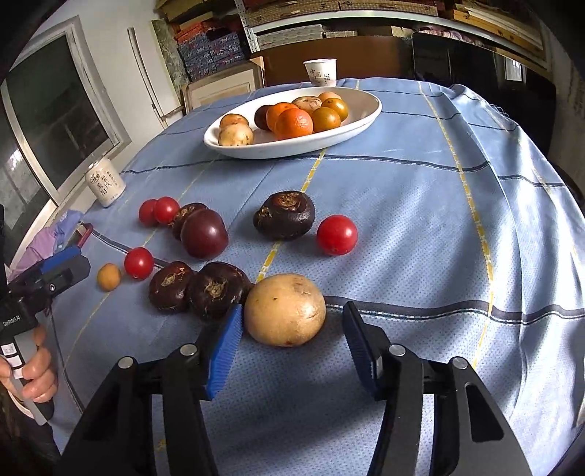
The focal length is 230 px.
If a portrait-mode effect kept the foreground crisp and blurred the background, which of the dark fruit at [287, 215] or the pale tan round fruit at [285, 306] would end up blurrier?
the dark fruit
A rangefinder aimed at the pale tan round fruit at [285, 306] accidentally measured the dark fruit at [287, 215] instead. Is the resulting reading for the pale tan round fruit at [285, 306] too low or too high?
too high
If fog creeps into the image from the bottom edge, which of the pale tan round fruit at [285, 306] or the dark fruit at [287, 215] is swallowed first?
the pale tan round fruit
